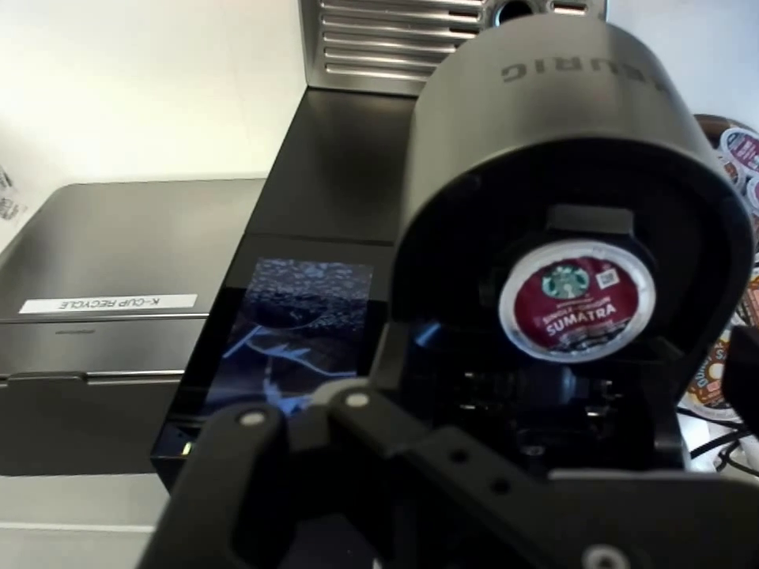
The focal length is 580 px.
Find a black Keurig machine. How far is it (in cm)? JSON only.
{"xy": [549, 102], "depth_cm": 17.0}
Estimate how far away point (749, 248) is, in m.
0.18
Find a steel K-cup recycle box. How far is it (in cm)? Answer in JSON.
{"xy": [97, 261], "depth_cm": 43.0}
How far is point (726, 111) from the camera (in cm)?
46.4
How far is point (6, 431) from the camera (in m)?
0.39
